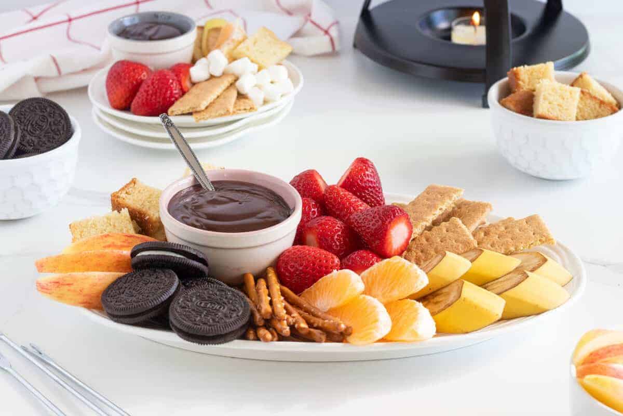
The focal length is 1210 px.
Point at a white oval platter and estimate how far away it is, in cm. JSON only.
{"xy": [377, 347], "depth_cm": 68.8}
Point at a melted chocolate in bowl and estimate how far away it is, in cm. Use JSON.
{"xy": [228, 208], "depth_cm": 76.2}
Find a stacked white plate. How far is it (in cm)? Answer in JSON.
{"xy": [186, 124], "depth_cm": 99.5}
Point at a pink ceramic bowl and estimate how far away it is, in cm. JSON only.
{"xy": [234, 244], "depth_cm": 73.0}
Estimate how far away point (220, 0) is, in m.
1.337
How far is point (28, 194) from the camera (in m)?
0.870
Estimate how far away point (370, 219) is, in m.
0.763
